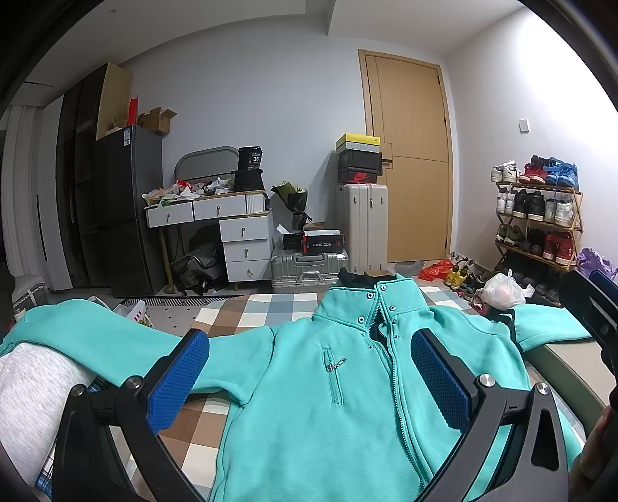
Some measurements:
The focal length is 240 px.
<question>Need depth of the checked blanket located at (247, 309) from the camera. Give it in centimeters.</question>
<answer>Approximately 57.0 cm.</answer>
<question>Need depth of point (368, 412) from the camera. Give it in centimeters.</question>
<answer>Approximately 27.0 cm.</answer>
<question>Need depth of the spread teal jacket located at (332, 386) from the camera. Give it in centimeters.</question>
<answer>Approximately 32.1 cm.</answer>
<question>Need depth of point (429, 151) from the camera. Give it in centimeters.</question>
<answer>Approximately 188.8 cm.</answer>
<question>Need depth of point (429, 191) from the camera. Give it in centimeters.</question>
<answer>Approximately 200.8 cm.</answer>
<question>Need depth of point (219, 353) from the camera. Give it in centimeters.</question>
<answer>Approximately 36.8 cm.</answer>
